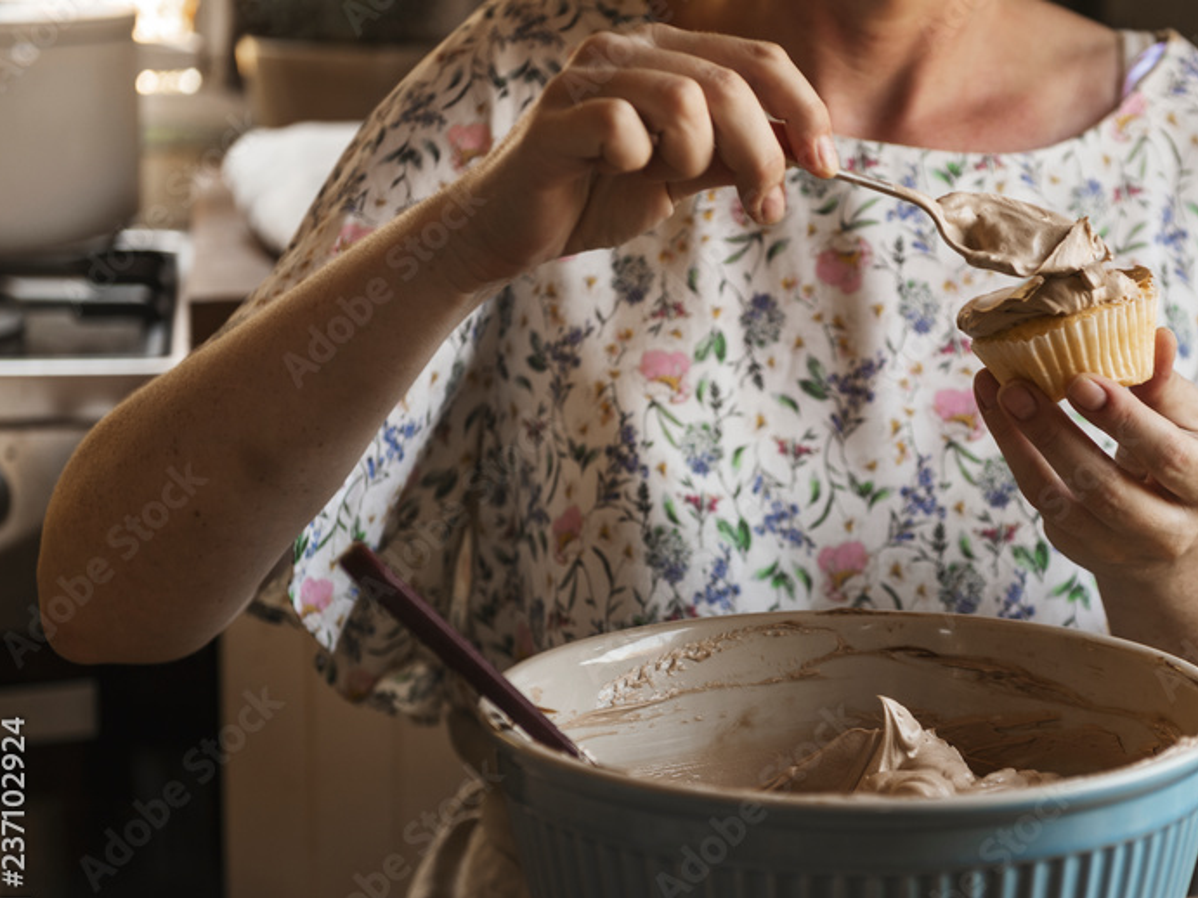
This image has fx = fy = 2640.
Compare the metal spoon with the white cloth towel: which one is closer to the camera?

metal spoon

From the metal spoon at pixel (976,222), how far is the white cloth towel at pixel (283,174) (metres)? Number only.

0.9

